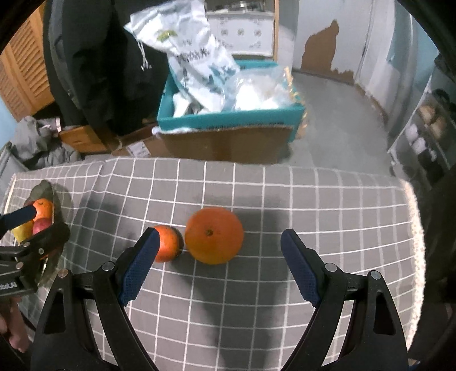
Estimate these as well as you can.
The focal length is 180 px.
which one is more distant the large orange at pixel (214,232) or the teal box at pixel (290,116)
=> the teal box
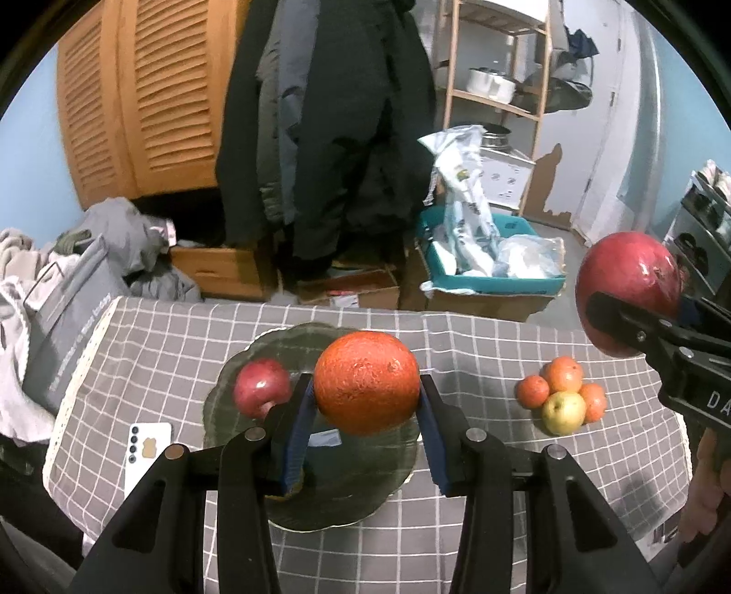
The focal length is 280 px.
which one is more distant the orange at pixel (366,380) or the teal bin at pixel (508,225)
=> the teal bin
